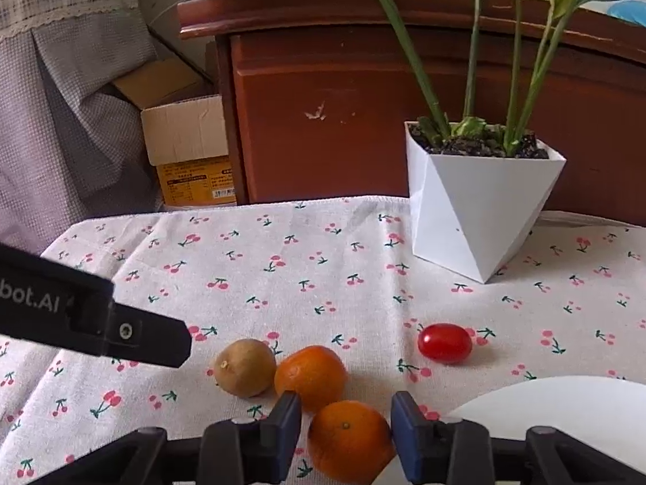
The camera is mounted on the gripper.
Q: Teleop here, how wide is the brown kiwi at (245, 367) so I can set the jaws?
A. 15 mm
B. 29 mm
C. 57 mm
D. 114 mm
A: B
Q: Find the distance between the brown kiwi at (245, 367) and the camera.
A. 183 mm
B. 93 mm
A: A
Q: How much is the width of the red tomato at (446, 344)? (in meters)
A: 0.019 m
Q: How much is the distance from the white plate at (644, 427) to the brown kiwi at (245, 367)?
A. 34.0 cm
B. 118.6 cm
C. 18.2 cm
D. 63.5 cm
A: C
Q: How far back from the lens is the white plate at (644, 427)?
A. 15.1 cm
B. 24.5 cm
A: A
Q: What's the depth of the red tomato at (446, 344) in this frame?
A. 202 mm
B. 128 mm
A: A
